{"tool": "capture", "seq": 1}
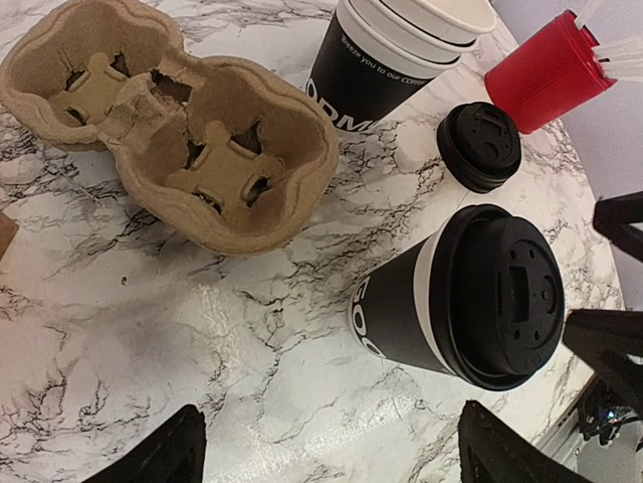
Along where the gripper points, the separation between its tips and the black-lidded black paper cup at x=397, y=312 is 0.07 m.
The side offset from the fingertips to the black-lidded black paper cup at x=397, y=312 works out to 0.03 m to the right.
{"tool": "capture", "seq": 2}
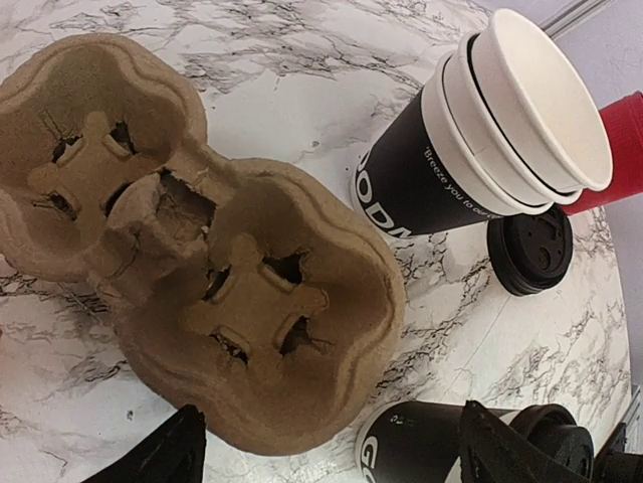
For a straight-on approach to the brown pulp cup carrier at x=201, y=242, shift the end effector 0.05 m to the left and 0.04 m up.
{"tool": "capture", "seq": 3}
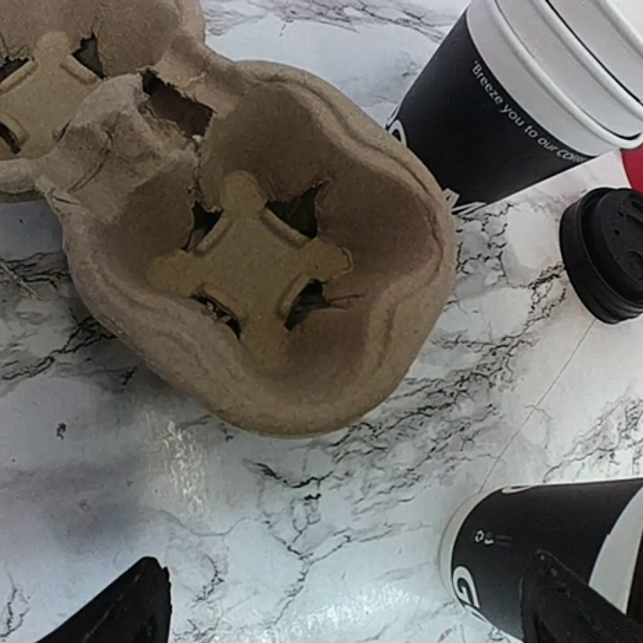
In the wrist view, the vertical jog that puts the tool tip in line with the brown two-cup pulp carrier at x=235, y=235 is 0.05 m up.
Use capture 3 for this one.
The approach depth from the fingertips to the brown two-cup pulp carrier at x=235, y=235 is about 0.10 m.
